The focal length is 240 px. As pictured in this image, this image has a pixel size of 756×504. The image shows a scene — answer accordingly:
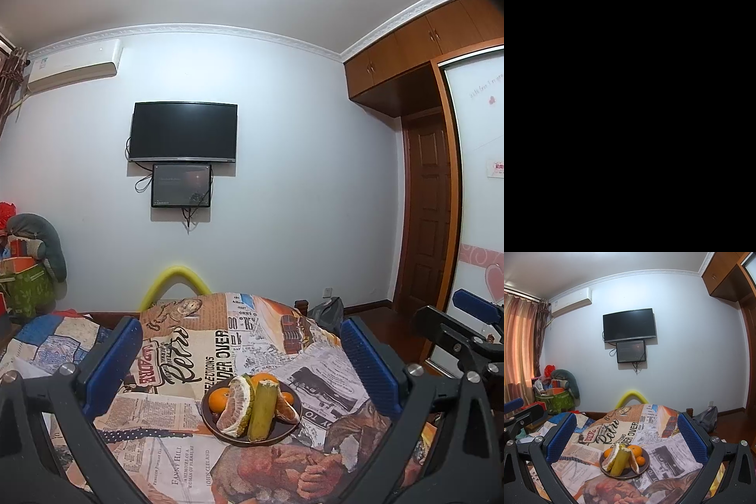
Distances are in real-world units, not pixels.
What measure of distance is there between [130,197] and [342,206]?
168.0 centimetres

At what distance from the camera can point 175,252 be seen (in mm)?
1621

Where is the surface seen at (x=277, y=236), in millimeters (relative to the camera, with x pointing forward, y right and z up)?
(1816, 191, 120)

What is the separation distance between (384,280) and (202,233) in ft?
6.300

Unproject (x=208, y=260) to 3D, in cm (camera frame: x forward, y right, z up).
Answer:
(170.0, -31.0, -6.3)

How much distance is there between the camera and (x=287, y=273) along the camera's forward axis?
190.2 cm

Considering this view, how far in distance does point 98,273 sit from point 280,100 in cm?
190.3

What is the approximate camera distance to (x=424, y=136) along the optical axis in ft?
5.418

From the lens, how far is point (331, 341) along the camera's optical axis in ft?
2.462

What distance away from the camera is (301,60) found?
5.241 feet

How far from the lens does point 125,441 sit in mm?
266

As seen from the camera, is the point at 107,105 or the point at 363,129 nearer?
the point at 107,105

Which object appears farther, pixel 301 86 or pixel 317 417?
pixel 301 86

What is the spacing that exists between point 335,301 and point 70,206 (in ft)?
6.981

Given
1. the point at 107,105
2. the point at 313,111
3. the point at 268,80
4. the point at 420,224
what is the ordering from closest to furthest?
the point at 107,105
the point at 268,80
the point at 313,111
the point at 420,224

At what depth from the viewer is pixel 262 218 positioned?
1758 mm

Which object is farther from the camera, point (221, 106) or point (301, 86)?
point (301, 86)

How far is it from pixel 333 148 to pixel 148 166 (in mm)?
1477

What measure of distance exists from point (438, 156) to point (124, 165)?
2.588 meters

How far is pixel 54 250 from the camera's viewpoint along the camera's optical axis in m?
1.242

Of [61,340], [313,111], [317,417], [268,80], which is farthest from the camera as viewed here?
[313,111]

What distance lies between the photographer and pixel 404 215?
2.058 meters

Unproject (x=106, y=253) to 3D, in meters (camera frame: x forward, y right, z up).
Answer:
(1.468, -1.025, -0.008)
